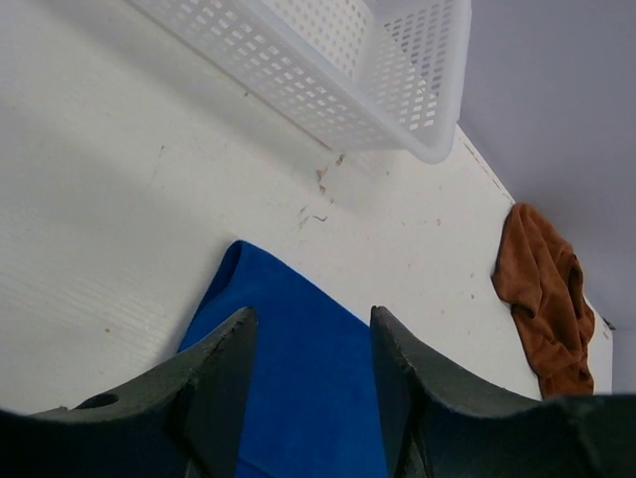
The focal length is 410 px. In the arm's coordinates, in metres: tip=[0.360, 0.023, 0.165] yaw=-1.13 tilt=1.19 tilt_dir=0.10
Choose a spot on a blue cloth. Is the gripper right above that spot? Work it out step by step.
Blue cloth: pixel (312, 429)
Going straight down, the gripper lands at: (167, 321)
Offset right in the image ≈ 0.118 m
Offset up in the image ≈ -0.081 m
Image right, in the arm's axes = (cos(yaw), sin(yaw)) = (cos(-1.13), sin(-1.13)) = (0.427, -0.904)
Image up, in the arm's axes = (-sin(yaw), cos(yaw)) = (0.904, 0.427)
Move = offset right × image right + offset up × image up = 0.118 × (0.427, -0.904) + (-0.081) × (0.904, 0.427) = (-0.023, -0.141) m
New position = tip + move = (0.360, 0.023) + (-0.023, -0.141) = (0.337, -0.118) m
Distance to move = √((-0.023)² + (-0.141)²) = 0.143 m
Lined up (within 0.02 m)? 0.143 ≥ 0.02, so no
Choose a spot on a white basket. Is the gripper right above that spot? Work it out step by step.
White basket: pixel (361, 67)
Going straight down, the gripper lands at: (167, 321)
Offset right in the image ≈ 0.173 m
Offset up in the image ≈ 0.263 m
Image right, in the arm's axes = (cos(yaw), sin(yaw)) = (cos(-1.13), sin(-1.13)) = (0.427, -0.904)
Image up, in the arm's axes = (-sin(yaw), cos(yaw)) = (0.904, 0.427)
Move = offset right × image right + offset up × image up = 0.173 × (0.427, -0.904) + 0.263 × (0.904, 0.427) = (0.312, -0.044) m
New position = tip + move = (0.360, 0.023) + (0.312, -0.044) = (0.672, -0.021) m
Distance to move = √(0.312² + (-0.044)²) = 0.315 m
Lined up (within 0.02 m)? 0.315 ≥ 0.02, so no
